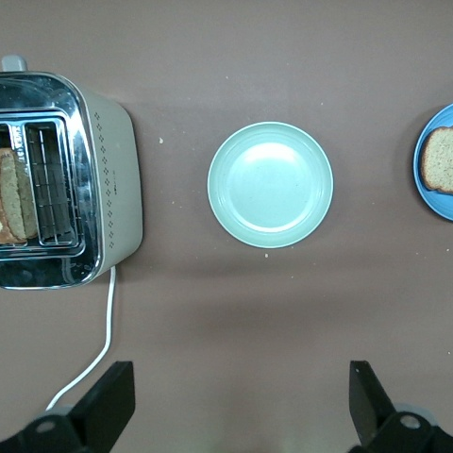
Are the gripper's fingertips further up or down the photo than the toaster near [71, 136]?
down
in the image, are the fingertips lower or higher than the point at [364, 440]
higher
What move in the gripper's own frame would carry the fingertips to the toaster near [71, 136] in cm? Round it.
21 left, 15 up and 25 forward
